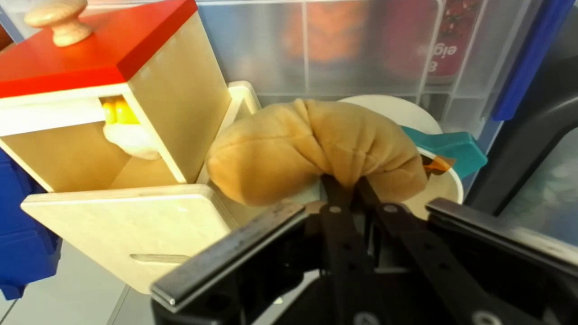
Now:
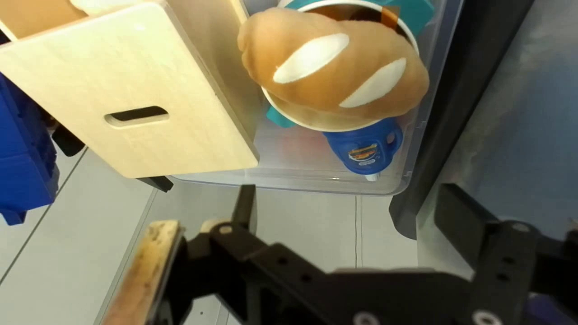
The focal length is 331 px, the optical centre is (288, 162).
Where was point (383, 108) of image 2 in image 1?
hidden
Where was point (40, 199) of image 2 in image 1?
[42, 272]
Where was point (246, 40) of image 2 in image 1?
hidden
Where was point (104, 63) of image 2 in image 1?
[140, 224]
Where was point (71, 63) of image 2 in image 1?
[106, 220]
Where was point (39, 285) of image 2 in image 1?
out of view
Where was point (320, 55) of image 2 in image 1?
hidden
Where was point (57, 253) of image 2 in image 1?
[48, 307]
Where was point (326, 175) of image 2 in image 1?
hidden
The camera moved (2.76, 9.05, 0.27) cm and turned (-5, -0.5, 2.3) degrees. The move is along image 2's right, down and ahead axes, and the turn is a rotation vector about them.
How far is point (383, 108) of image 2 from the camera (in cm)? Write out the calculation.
In image 1: hidden, so can't triangulate
Depth by eye ≈ 22.8 cm
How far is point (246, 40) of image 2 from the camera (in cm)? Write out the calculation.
In image 1: hidden, so can't triangulate
Depth by eye ≈ 21.3 cm
